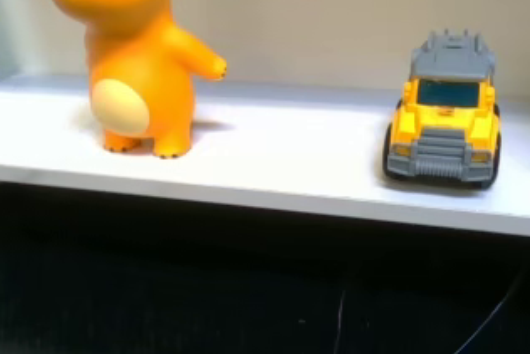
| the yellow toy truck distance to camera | 28.0 cm |
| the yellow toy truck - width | 5.2 cm |
